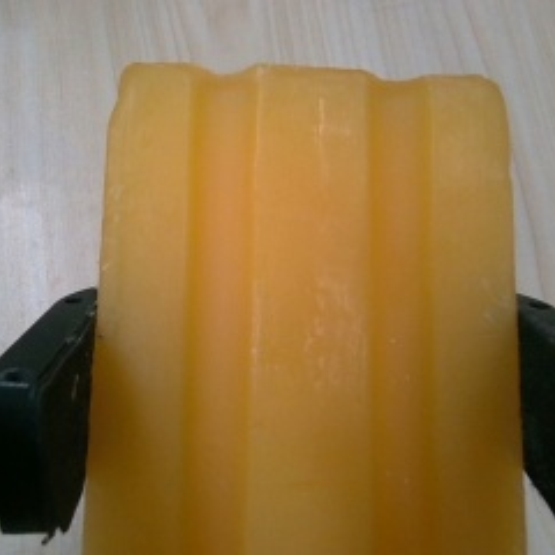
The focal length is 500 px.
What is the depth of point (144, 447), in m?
0.079
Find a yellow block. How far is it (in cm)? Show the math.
Location: (306, 405)
Opposite edges: (100, 309), (514, 309)
Apparent size = 514 - 100 = 414 px
True size ≈ 6.8 cm
Distance from the camera = focal length · true size / apparent size = 500 · 6.8 / 414 = 8.2 cm
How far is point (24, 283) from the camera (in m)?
0.216
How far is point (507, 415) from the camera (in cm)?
8.0
